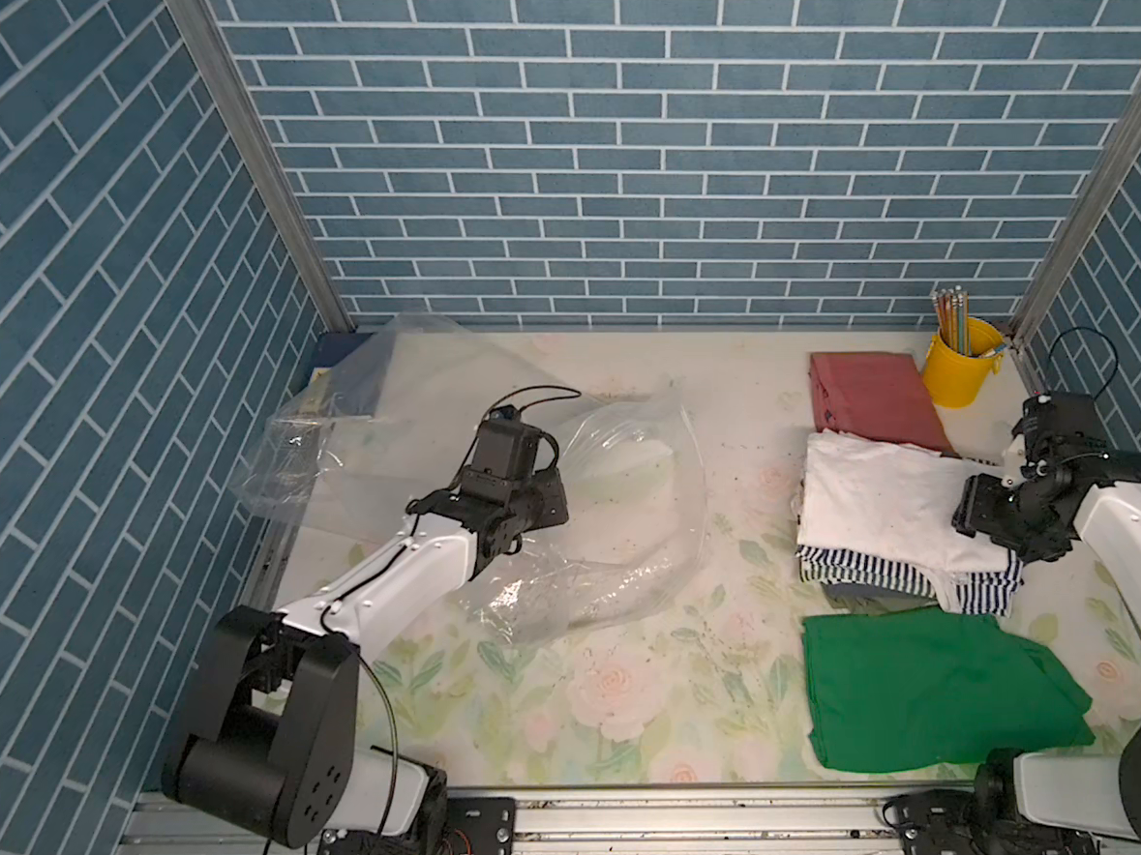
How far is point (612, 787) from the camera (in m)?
0.795
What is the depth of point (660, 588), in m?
0.924
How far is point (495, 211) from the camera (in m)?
1.086
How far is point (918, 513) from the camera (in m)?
0.902
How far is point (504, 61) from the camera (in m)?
0.911
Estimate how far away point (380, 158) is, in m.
1.009
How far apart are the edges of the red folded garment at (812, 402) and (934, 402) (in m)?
0.204
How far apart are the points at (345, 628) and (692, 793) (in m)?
0.493
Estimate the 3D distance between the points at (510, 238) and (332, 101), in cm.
30.3
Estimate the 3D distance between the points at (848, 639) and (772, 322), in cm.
58.1
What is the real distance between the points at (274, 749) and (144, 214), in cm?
63.9
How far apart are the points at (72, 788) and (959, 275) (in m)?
1.313
